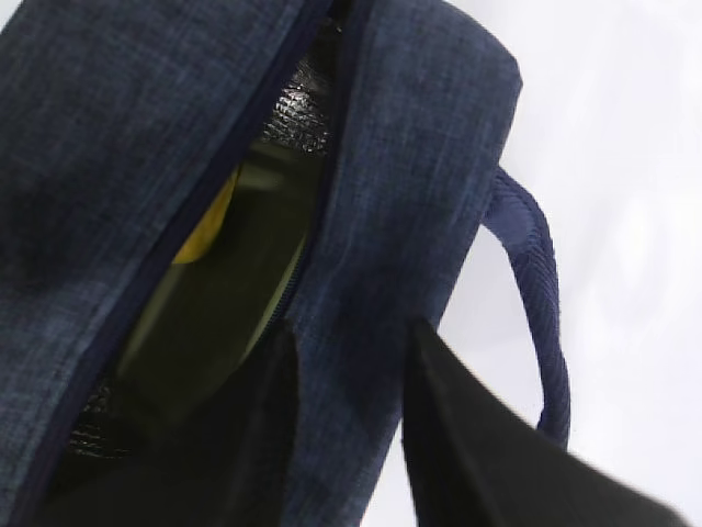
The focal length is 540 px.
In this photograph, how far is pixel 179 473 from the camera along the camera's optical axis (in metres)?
0.07

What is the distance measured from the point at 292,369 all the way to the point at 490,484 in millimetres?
50

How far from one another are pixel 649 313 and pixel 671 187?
0.285ft

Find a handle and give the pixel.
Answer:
[538,307]

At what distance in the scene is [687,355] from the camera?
36.9cm

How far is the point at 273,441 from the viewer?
0.09 metres

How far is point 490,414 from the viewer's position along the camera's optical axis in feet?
0.26

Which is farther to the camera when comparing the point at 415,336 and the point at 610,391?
the point at 610,391

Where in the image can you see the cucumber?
(237,275)

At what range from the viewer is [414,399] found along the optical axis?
10.1 centimetres

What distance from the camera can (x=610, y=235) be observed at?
1.176ft

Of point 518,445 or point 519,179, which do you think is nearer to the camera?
point 518,445

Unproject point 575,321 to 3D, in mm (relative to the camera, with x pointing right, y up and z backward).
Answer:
(144, -51, -352)

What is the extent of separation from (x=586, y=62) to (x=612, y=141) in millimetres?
55

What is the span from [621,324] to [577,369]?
0.141 ft

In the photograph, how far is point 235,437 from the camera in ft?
0.24

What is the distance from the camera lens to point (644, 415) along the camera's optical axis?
0.36 m

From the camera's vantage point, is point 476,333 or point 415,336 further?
point 476,333

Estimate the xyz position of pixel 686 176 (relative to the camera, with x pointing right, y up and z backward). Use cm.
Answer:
(22.7, 4.6, -37.1)
